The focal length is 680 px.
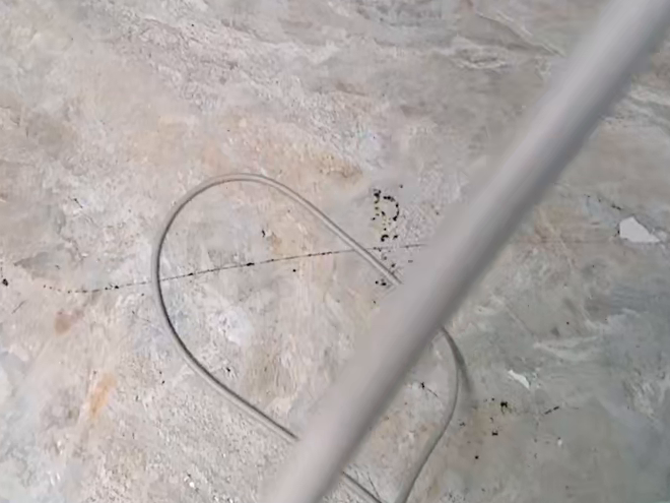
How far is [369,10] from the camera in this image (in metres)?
0.472

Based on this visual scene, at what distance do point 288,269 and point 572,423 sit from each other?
0.510ft

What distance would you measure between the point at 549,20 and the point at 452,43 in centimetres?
7.0

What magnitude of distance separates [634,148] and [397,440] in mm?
228

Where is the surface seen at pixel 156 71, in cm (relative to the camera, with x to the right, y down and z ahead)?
(-11.7, -11.1, 42.9)

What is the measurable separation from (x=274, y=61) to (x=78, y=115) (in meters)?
0.132

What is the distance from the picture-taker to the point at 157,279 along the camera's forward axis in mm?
372

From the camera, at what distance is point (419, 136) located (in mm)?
435

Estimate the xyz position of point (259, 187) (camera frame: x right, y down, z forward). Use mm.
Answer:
(-46, -36, 405)

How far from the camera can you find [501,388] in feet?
1.239

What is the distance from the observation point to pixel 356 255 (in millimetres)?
396

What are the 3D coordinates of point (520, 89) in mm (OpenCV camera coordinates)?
(113, -98, 459)

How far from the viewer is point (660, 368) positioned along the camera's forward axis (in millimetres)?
396

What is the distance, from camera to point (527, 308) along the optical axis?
39.8 cm

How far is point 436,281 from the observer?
68 mm

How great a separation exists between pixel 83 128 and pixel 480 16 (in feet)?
0.903

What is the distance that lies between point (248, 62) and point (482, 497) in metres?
0.270

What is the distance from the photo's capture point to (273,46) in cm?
45.0
